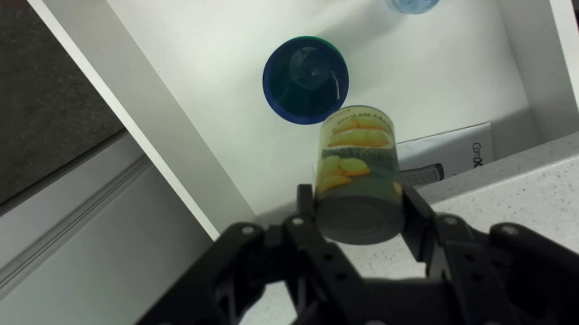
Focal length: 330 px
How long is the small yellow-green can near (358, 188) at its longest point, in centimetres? 7.3
